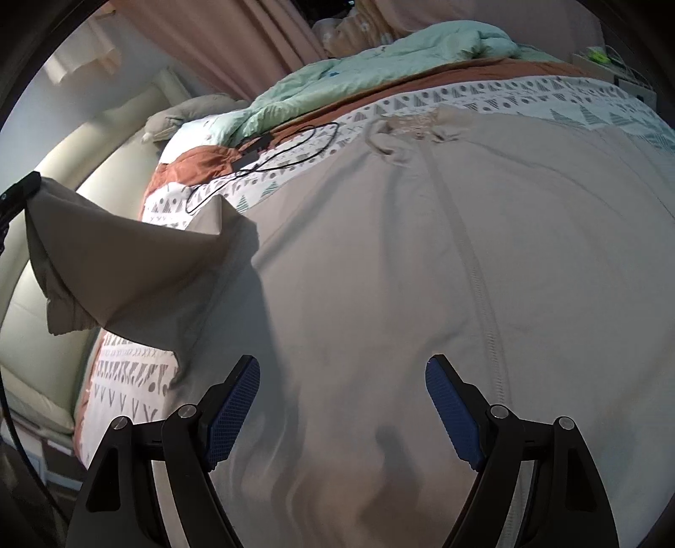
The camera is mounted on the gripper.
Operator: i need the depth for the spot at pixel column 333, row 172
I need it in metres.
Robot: Looks like 0.360 meters.
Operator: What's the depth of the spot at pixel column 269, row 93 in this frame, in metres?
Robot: It's about 0.833 meters away.
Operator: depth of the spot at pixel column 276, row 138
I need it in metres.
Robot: 0.637 meters from the camera.
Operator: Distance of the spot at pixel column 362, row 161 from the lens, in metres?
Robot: The spot at pixel column 362, row 161 sits about 0.348 meters away.
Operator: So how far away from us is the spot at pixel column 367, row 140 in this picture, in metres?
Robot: 0.366 meters or so.
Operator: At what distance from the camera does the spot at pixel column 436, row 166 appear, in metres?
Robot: Roughly 0.282 meters.
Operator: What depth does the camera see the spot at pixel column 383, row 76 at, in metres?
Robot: I'd estimate 0.592 meters.
